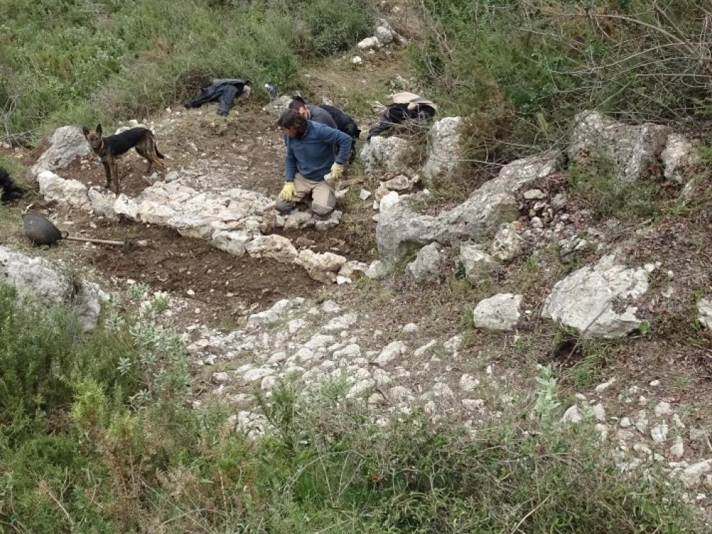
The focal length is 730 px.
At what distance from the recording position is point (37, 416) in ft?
10.5

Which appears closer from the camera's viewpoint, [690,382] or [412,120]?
[690,382]

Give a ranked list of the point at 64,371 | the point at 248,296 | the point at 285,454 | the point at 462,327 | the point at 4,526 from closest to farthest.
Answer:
1. the point at 4,526
2. the point at 285,454
3. the point at 64,371
4. the point at 462,327
5. the point at 248,296

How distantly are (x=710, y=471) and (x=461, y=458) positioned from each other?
3.45 feet

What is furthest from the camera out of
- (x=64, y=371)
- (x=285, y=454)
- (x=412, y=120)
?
(x=412, y=120)

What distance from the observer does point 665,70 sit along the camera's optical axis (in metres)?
4.42

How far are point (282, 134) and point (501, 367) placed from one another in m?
4.38

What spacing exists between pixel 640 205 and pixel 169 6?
28.1ft

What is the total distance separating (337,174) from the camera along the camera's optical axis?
19.9ft

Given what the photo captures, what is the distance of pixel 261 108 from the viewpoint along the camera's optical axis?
789 centimetres

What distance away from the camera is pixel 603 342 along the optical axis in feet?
12.1

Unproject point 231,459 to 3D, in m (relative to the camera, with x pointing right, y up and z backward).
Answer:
(-0.46, -0.68, -2.72)

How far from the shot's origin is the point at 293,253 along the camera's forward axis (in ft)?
17.9

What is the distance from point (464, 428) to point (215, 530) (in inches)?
44.5

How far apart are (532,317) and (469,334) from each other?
0.34 meters

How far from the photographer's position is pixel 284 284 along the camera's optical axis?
5225 mm

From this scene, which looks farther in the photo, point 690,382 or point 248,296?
point 248,296

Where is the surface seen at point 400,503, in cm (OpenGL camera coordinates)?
(14, -79, -264)

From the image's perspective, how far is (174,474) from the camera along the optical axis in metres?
2.53

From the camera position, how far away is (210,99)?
7.91m

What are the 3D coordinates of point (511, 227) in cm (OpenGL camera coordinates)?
(92, 25, -448)

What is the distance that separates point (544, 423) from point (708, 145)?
2.13 m

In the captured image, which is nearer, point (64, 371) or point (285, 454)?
point (285, 454)
